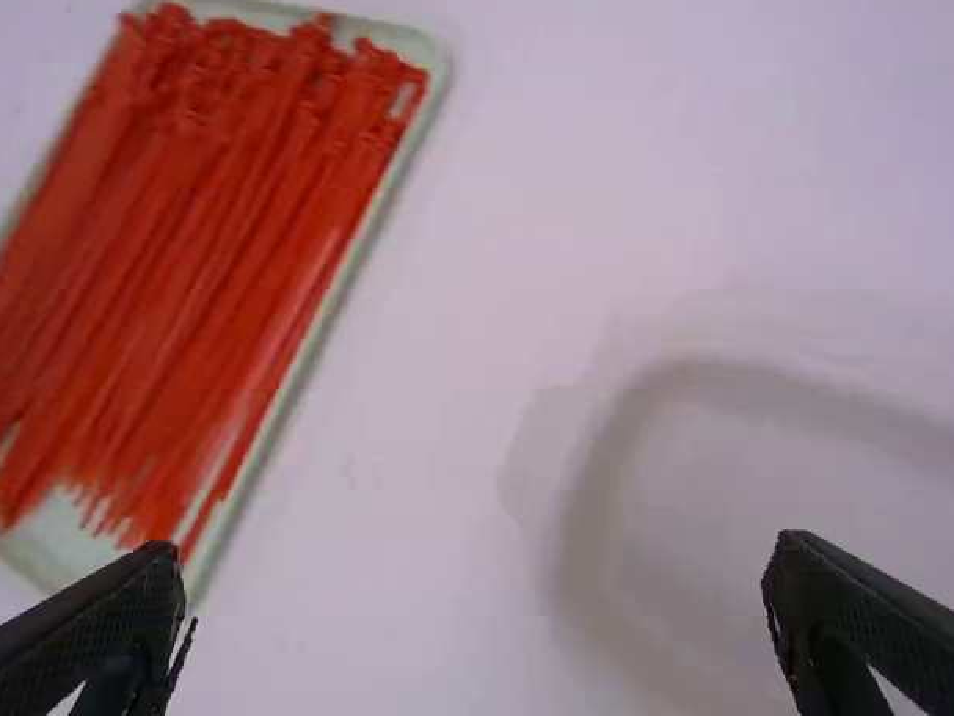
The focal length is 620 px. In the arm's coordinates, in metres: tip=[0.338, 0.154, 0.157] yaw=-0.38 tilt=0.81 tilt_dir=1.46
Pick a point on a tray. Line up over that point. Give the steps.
Tray: pixel (49, 550)
Spot straight below the gripper: (593, 559)
Gap right in the picture ≈ -0.299 m
Gap up in the picture ≈ 0.003 m
Picture right, in the arm's axes = (cos(yaw), sin(yaw)) = (cos(-0.38), sin(-0.38)) = (0.929, -0.371)
Picture up, in the arm's axes = (-sin(yaw), cos(yaw)) = (0.371, 0.929)
Move = gap right × picture right + gap up × picture up = -0.299 × (0.929, -0.371) + 0.003 × (0.371, 0.929) = (-0.277, 0.114) m
Target = tip + move = (0.338, 0.154) + (-0.277, 0.114) = (0.061, 0.268) m
Length of the move = √((-0.277)² + 0.114²) = 0.300 m
Lined up to begin with (within 0.02 m)? 0.300 ≥ 0.02, so no
